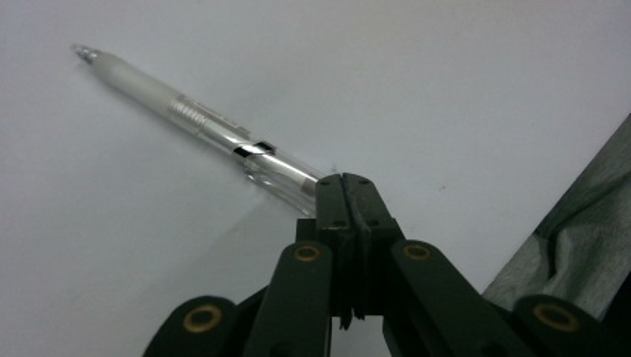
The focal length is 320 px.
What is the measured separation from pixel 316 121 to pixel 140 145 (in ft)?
0.225

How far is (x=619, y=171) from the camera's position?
24.2 cm

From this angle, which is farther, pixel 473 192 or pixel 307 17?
pixel 307 17

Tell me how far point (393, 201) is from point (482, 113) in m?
0.058

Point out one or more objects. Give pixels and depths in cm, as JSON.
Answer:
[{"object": "pen", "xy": [201, 124], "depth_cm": 12.3}]

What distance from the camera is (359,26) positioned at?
0.493ft

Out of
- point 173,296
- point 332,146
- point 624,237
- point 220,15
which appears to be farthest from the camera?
point 624,237

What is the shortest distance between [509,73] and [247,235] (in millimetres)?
135

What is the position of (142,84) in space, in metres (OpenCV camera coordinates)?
(-0.070, -0.038, 0.130)

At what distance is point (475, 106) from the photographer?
0.453 ft

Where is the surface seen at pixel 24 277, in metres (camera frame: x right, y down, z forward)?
(-0.094, 0.032, 0.104)

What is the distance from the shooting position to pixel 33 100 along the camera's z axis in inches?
5.00

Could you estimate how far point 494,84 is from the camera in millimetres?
143

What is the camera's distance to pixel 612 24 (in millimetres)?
160

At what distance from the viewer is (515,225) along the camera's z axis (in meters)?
0.120

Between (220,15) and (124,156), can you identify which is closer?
(124,156)

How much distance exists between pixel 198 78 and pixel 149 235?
6.7 centimetres

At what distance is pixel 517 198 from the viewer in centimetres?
12.4
